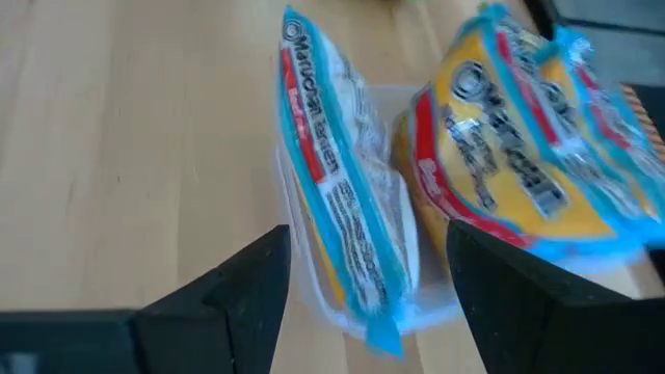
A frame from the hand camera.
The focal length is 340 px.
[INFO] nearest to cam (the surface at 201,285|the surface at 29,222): The surface at 201,285.
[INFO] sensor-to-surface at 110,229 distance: 19.2 cm.
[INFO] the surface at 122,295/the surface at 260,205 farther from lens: The surface at 260,205.
